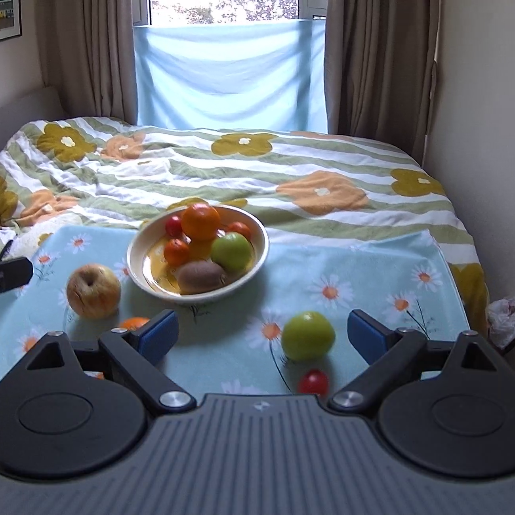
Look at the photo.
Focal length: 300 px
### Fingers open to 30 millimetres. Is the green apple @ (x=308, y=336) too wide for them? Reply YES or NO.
YES

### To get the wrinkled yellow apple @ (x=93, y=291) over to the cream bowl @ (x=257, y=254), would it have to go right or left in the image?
right

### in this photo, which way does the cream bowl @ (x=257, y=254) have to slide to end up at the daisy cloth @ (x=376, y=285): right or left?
right

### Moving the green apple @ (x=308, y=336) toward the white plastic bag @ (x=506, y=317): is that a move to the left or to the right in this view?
right

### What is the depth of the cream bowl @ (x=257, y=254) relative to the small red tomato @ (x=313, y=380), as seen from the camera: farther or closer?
farther

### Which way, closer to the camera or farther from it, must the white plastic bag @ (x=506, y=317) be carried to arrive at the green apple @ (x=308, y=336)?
closer

